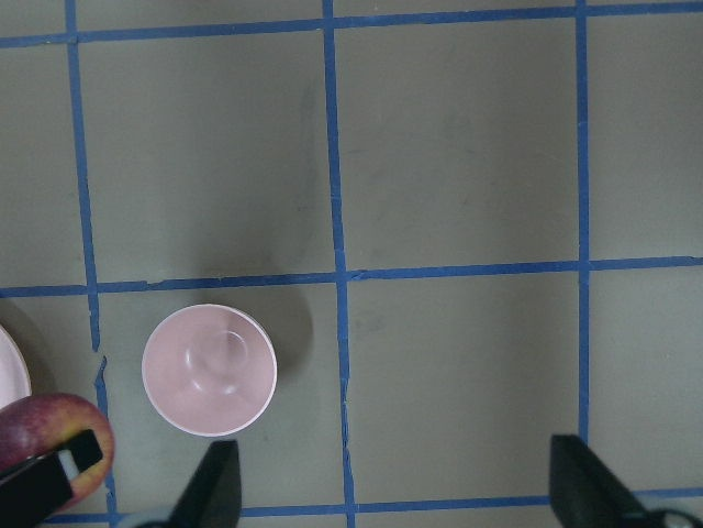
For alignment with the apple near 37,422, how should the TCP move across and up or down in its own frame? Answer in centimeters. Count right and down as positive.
(-20.8, 5.5)

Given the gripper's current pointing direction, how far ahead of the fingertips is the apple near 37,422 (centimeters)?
14.6

